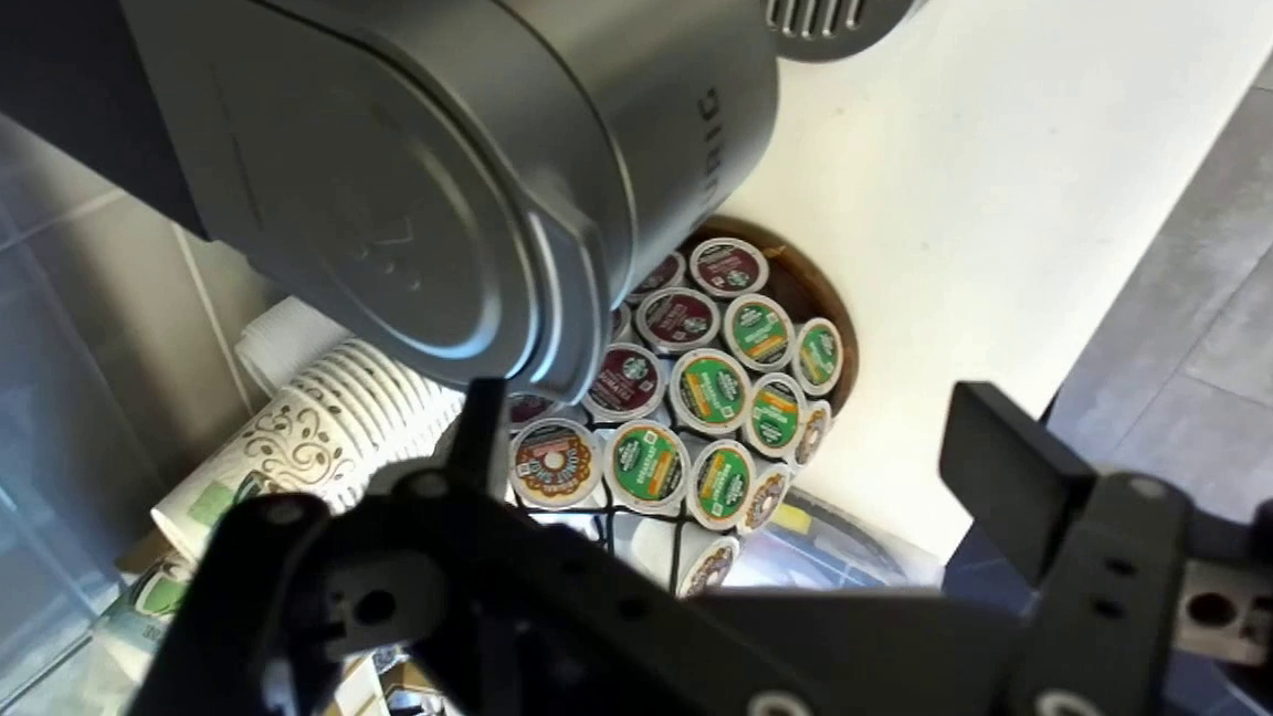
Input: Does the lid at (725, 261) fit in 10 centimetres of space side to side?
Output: yes
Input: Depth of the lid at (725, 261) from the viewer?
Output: Looks like 52.8 centimetres.
